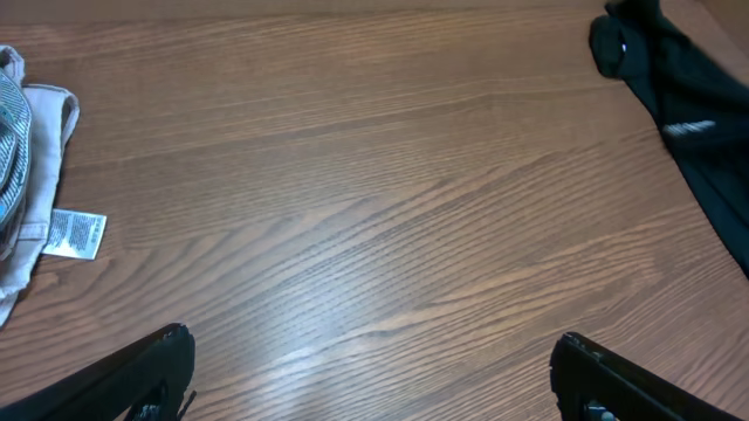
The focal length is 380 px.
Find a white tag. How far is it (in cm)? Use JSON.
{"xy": [76, 227], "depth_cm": 30.3}
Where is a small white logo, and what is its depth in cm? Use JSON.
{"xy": [680, 129], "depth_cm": 56.8}
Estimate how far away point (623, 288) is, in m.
0.44
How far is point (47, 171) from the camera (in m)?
0.30
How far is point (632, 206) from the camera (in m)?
0.50
